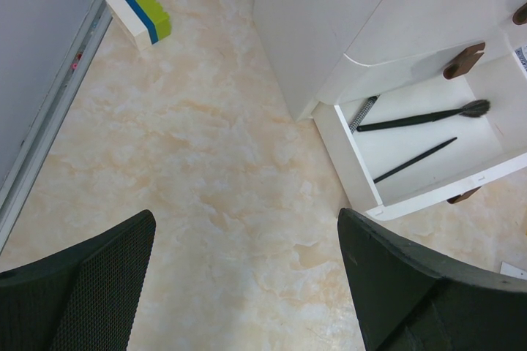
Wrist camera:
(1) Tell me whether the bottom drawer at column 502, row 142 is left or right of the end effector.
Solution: Right.
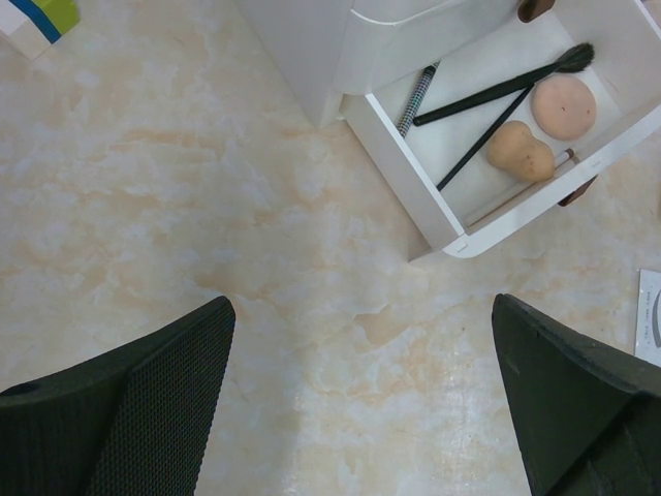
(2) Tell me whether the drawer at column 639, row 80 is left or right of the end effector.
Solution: Right.
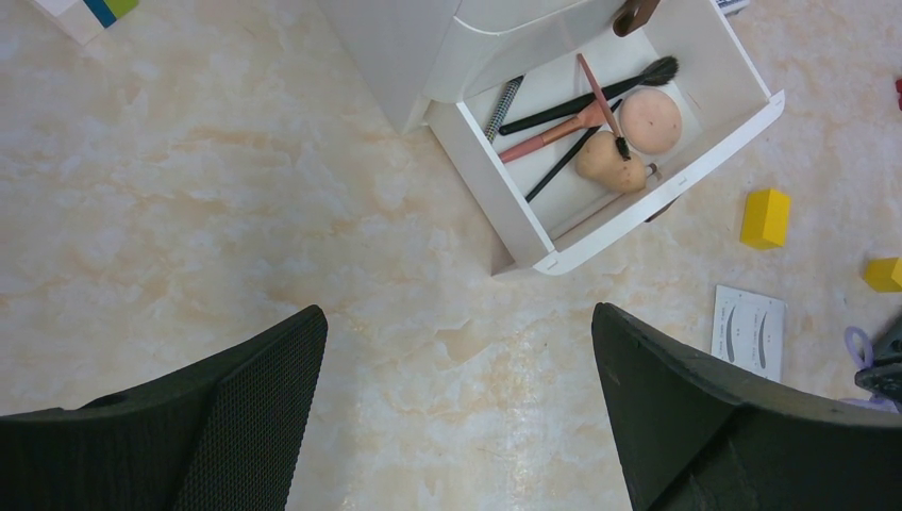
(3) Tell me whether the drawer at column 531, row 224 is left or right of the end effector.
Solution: Right.
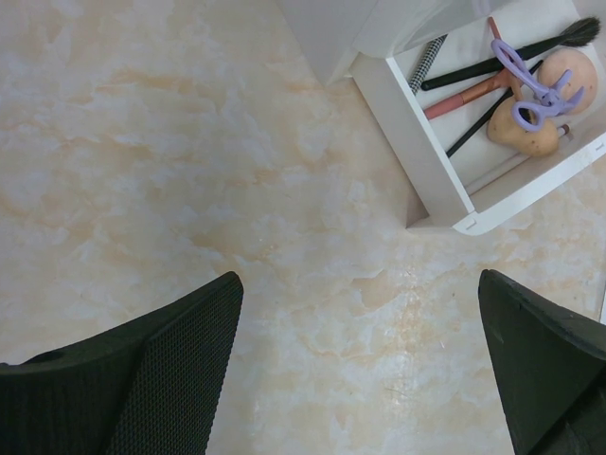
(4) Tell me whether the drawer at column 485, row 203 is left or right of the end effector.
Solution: Right.
